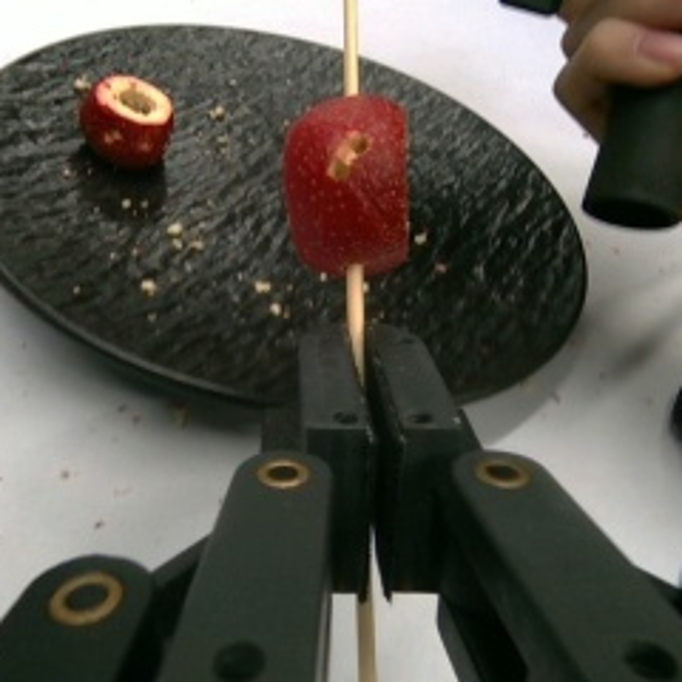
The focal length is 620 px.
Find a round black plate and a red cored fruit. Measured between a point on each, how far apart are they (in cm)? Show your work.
Round black plate: at (86, 231), depth ≈ 17.7 cm
Red cored fruit: at (126, 112), depth ≈ 19.3 cm
Gap in the image plane ≈ 4.1 cm
Depth gap = 19.3 - 17.7 = 1.6 cm
Total distance = √(gap in the image plane² + depth gap²) = √(4.1² + 1.6²) = 4.4 cm
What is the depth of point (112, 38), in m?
0.245
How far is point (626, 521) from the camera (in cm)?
16.6
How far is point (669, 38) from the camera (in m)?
0.144
